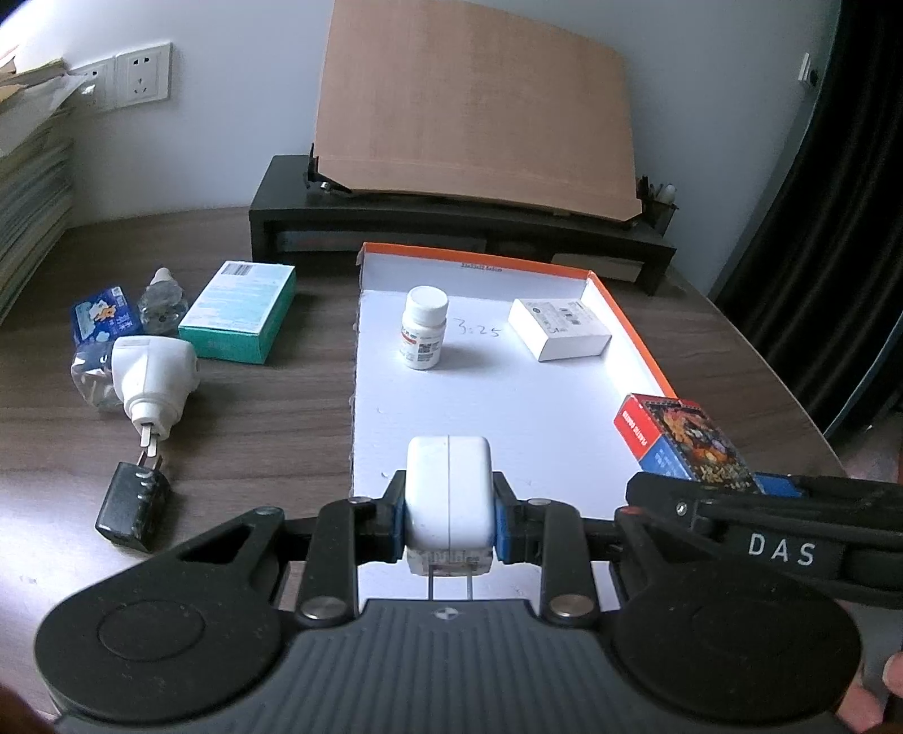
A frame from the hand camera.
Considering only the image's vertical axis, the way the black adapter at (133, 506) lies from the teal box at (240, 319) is down.
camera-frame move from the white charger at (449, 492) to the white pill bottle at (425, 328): 0.7 inches left, 2.9 inches up and 7.0 inches forward
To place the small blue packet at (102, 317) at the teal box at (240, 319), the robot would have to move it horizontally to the right in the image.
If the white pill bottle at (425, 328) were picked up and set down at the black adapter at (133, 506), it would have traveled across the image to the left.
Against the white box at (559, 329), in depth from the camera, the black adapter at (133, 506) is closer.
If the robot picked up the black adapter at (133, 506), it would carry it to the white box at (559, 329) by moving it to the right in the frame.
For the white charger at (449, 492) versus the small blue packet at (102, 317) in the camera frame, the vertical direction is down.
